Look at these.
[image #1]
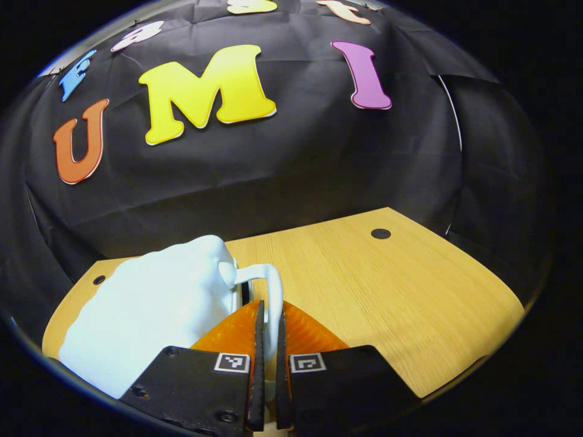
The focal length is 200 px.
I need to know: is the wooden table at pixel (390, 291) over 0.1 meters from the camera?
yes
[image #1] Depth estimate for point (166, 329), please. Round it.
Close to 0.10 meters.
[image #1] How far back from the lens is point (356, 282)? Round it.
About 0.31 meters from the camera.
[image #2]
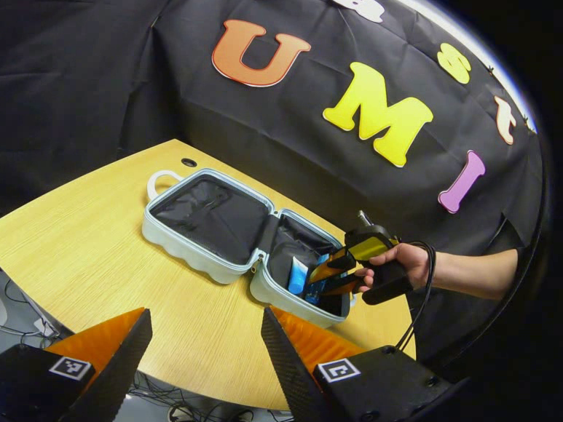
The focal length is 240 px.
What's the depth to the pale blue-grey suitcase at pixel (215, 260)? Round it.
About 0.31 meters.
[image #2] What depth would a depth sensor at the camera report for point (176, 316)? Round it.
Estimated at 0.26 meters.
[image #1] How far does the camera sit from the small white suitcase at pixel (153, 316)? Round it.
I'd say 0.11 meters.
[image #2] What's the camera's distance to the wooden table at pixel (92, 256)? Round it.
That's 0.24 meters.
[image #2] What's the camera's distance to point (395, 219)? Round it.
That's 0.83 meters.
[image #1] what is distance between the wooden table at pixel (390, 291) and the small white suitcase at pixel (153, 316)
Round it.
Somewhere around 0.33 meters.
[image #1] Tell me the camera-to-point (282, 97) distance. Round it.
The camera is 0.38 meters from point (282, 97).
